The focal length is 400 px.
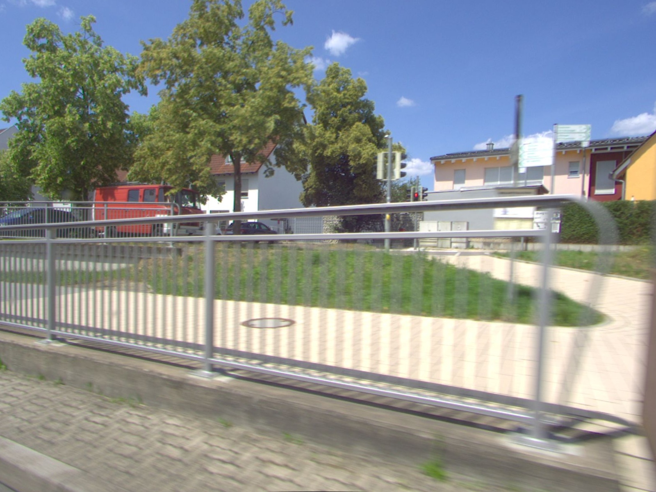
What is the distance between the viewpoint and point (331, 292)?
759cm

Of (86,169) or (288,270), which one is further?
(86,169)

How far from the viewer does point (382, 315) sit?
20.7 feet

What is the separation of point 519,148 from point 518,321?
7.59 feet

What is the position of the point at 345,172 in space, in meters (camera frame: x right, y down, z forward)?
(0.95, -3.89, 22.38)

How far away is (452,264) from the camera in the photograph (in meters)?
10.2

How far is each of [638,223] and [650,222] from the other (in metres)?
0.43

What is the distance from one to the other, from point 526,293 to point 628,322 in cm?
133

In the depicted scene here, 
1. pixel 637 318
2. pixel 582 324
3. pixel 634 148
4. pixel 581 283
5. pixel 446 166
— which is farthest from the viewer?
pixel 446 166

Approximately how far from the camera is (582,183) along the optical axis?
2675cm

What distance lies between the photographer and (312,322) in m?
5.75

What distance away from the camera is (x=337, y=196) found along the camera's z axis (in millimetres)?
22221

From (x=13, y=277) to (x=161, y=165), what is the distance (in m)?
9.88

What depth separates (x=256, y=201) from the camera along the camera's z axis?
33028 millimetres

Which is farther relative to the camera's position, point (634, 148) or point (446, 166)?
point (446, 166)

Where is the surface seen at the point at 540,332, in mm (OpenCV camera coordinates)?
(2670, 1045, 5119)

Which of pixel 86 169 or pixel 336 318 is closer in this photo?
pixel 336 318

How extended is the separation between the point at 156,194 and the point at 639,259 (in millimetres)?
17566

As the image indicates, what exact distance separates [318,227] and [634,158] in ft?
63.7

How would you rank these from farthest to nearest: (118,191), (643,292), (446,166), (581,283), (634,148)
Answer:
(446,166) → (634,148) → (118,191) → (581,283) → (643,292)

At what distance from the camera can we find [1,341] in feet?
15.3

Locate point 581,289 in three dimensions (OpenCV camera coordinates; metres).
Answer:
(4.71, 0.78, 7.64)

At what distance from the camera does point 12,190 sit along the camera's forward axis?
43534 mm
